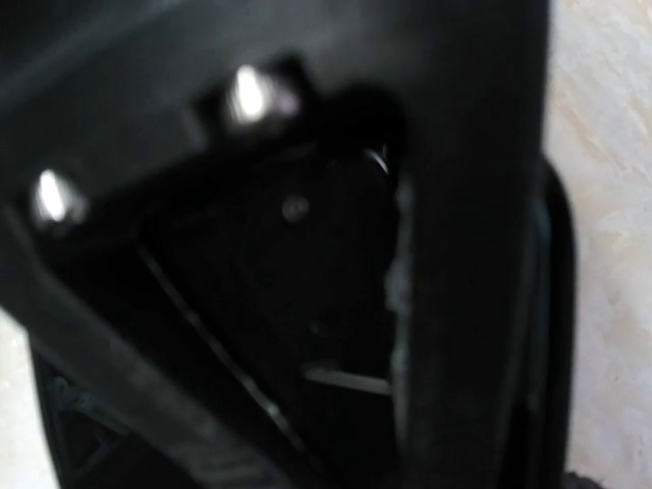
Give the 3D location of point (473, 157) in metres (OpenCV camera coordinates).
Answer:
(0.012, -0.007, 0.039)

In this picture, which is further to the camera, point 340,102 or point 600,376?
point 600,376

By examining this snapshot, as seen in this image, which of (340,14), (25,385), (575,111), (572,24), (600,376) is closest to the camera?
(340,14)

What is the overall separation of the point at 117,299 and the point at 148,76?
0.03m

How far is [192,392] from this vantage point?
54 mm

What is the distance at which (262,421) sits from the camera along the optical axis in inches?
2.36

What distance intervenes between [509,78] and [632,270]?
0.25 m

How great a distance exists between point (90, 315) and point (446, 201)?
37mm

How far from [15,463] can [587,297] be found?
0.27 m

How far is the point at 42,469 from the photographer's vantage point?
0.621 feet

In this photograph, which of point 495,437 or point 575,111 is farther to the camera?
point 575,111

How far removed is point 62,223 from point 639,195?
0.934 ft

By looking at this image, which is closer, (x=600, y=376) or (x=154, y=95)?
(x=154, y=95)

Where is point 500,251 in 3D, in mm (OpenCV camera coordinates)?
(15, 1, 42)

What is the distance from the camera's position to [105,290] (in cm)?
5.4

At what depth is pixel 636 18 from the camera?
11.60 inches

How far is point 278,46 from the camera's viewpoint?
3.7 cm

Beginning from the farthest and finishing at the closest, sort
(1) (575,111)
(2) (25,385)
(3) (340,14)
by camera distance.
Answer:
1. (1) (575,111)
2. (2) (25,385)
3. (3) (340,14)

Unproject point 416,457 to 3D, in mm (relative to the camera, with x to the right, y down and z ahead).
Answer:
(10, 22, 52)

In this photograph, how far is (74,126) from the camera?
0.04m

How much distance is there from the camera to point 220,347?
6.6cm

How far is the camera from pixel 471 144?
3.8cm

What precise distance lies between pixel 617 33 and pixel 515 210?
0.33 m
